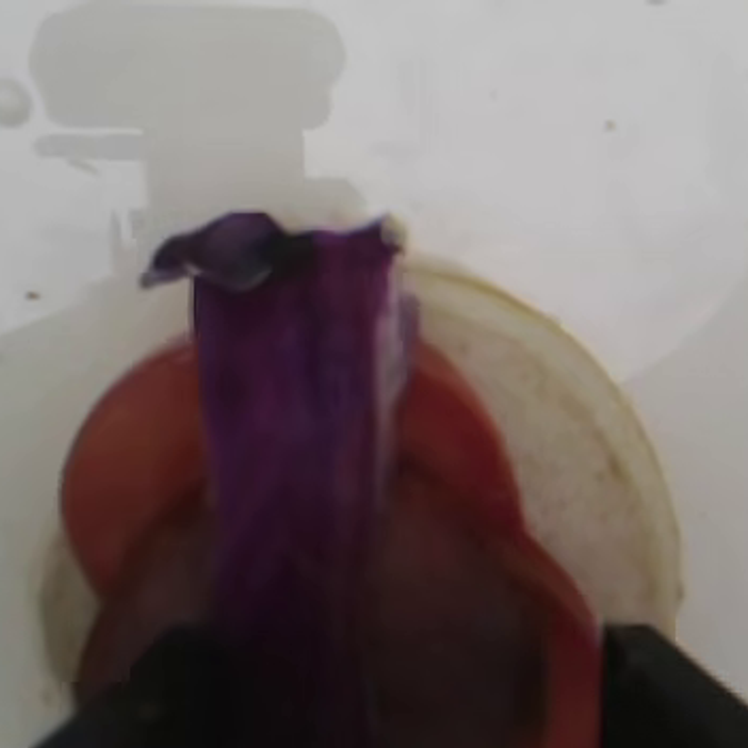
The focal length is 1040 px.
forward distance from the gripper tips along the tool axis to the red tomato slice at pixel column 128, row 459: 0.015 m
Vertical direction from the tool axis to the red tomato slice at pixel column 128, row 459 in wrist view: up
the red tomato slice at pixel column 128, row 459 left/right of gripper: left
